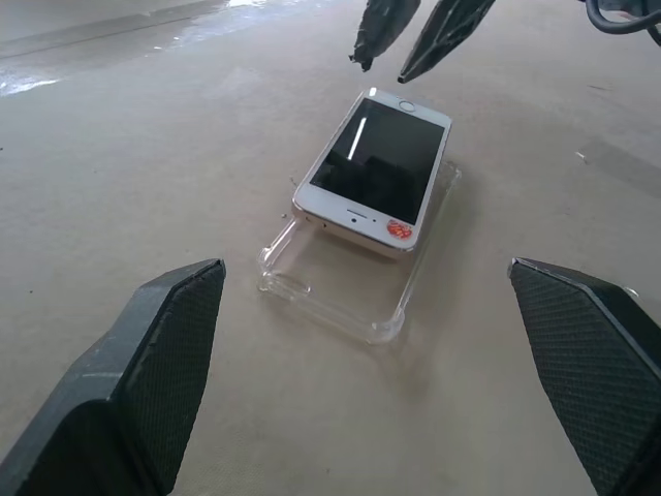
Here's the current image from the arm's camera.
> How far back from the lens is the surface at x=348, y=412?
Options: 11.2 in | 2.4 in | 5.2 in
5.2 in
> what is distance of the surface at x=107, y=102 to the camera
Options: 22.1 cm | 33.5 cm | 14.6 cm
22.1 cm
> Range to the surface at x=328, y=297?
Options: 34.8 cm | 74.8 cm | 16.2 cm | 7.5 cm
16.2 cm
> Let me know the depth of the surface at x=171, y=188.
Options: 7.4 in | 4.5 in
7.4 in
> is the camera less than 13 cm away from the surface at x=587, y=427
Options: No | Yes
Yes
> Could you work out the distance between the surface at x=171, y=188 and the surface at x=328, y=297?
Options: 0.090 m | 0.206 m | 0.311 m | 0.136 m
0.090 m
